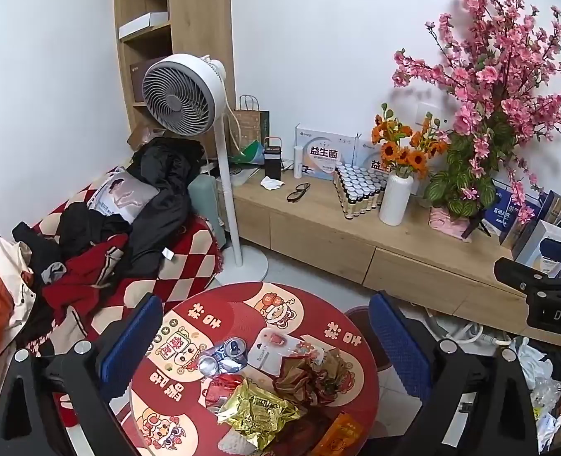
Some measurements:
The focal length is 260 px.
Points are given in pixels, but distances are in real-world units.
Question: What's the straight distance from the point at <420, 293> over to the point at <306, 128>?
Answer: Approximately 839 millimetres.

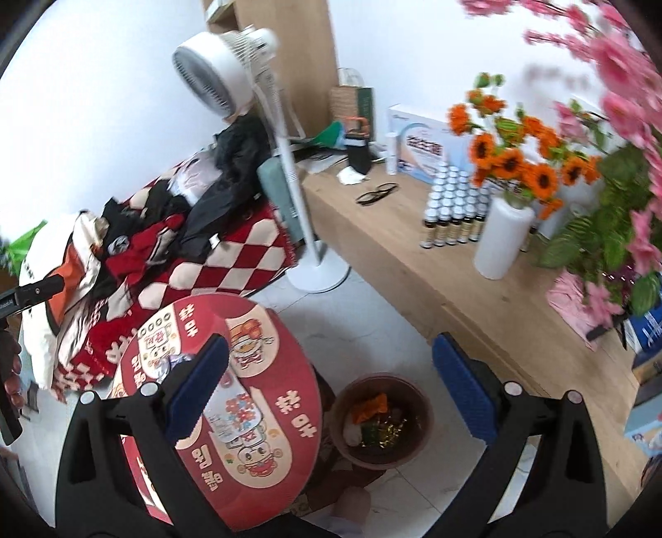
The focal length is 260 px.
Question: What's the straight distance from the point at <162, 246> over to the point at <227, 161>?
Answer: Approximately 406 millimetres.

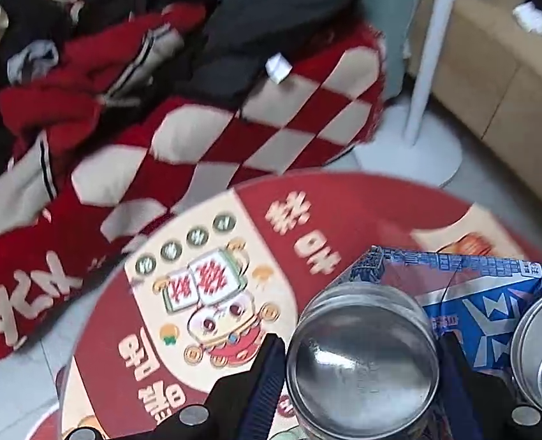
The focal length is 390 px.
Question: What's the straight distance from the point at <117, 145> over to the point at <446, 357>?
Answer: Approximately 671 millimetres.

